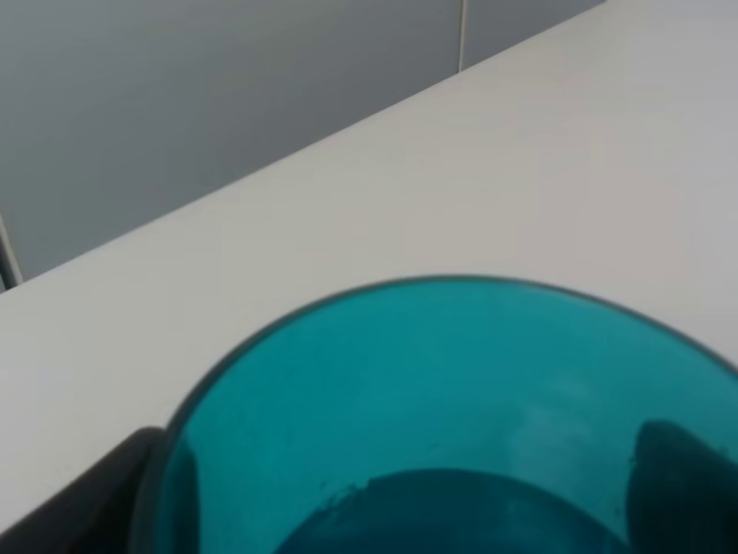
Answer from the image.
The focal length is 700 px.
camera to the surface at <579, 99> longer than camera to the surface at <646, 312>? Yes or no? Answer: Yes.
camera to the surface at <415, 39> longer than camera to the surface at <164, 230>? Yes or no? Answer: Yes.
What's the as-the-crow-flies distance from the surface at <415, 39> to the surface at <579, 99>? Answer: 6.6 inches.
